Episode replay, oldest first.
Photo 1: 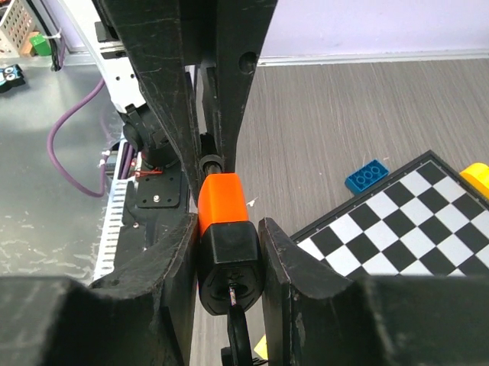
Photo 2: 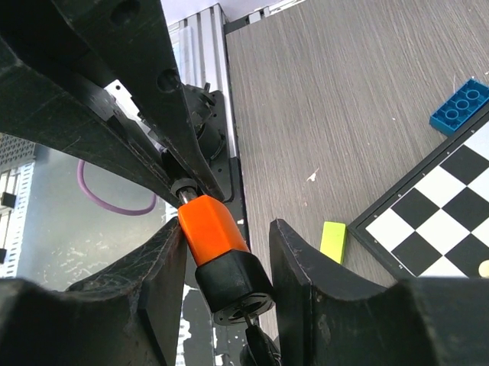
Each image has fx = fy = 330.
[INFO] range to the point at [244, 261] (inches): 4.4
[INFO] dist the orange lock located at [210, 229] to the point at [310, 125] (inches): 15.0
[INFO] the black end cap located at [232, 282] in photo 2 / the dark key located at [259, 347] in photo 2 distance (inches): 0.9
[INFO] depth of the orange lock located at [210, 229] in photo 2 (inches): 4.7
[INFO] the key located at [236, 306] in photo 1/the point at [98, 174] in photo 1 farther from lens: point at [98, 174] in photo 1
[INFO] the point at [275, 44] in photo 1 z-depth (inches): 29.6
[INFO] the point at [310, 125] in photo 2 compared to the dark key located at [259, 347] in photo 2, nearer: dark key located at [259, 347] in photo 2
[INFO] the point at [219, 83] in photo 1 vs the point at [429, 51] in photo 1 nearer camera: point at [219, 83] in photo 1
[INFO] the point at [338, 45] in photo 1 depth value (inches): 29.8
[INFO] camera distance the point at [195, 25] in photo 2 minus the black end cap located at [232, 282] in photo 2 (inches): 20.9
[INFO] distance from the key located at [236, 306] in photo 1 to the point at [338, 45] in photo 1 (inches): 30.2
